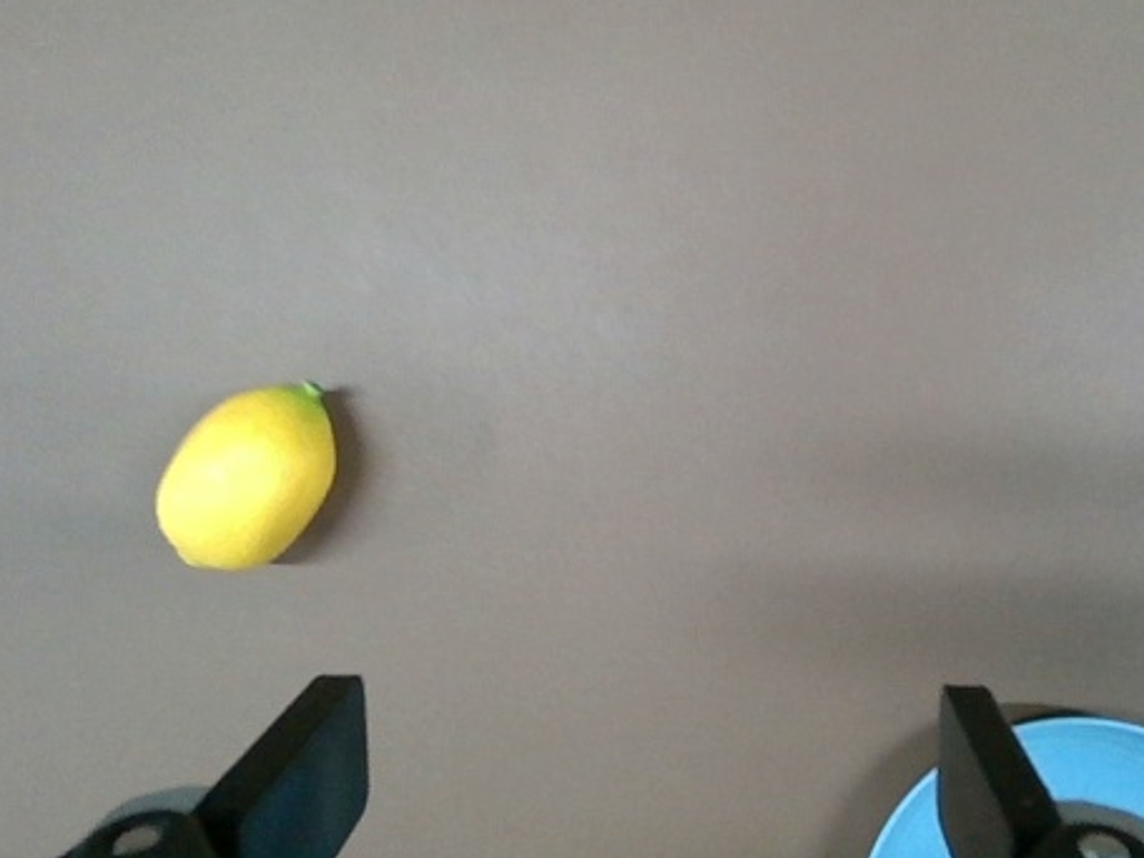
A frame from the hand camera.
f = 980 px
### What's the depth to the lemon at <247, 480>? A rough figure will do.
41cm

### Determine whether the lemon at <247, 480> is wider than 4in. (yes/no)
no

